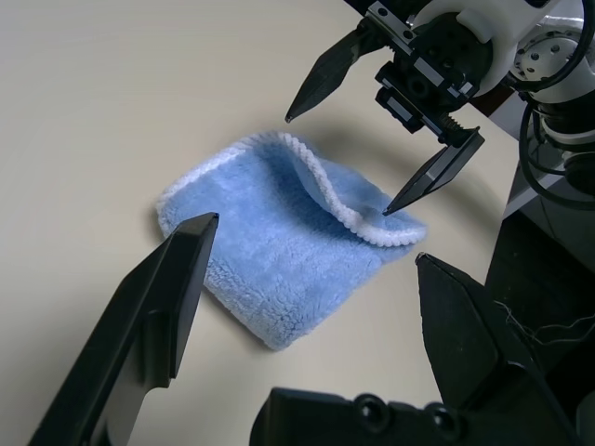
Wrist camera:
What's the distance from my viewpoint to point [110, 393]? Its depth is about 2.5 inches.
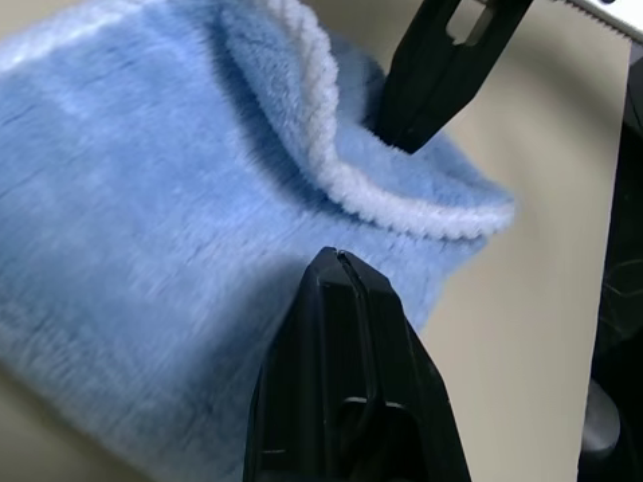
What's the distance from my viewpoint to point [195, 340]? Its depth is about 4.9 inches.
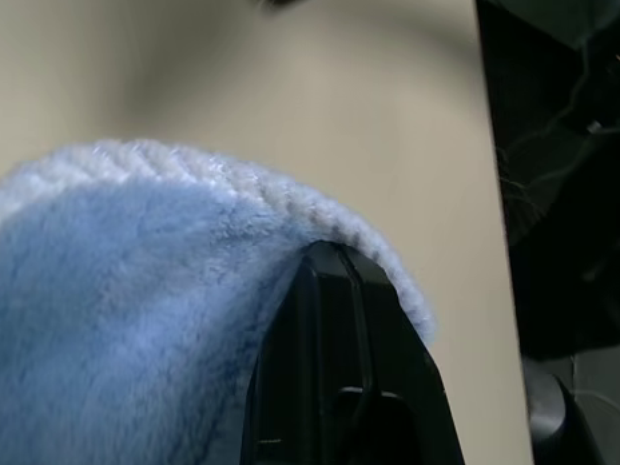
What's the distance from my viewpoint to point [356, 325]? Its depth is about 3.8 inches.
